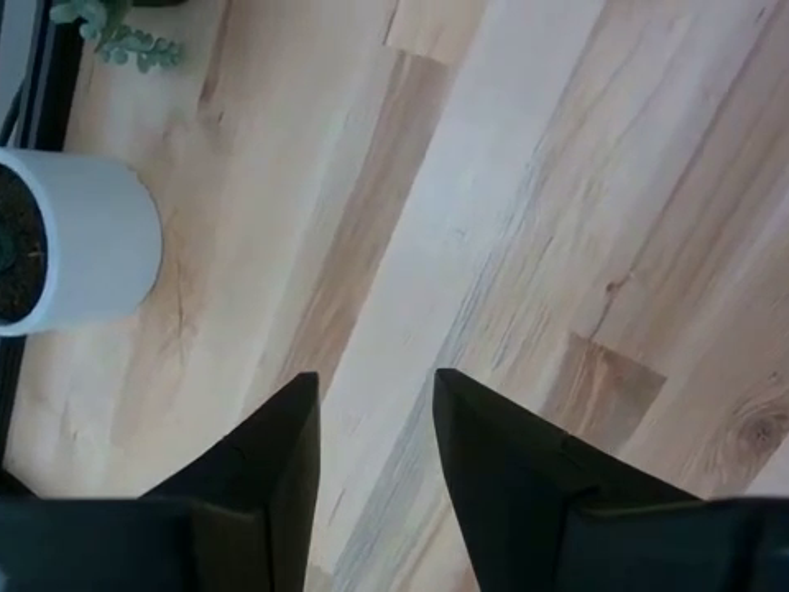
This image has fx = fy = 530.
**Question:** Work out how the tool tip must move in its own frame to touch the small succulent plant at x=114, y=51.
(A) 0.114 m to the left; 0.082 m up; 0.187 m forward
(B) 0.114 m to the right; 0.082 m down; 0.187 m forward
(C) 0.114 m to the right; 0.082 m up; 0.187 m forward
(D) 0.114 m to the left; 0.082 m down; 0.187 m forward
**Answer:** A

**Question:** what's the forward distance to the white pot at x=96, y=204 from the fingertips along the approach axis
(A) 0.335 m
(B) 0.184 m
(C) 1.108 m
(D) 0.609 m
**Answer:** B

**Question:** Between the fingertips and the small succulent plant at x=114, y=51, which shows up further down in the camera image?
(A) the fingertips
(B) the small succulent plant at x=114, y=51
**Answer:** A

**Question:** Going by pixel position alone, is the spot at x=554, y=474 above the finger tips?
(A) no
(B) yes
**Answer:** A

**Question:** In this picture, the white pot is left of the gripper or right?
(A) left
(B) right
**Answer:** A

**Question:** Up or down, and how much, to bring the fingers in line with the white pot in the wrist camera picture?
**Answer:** 0.008 m up

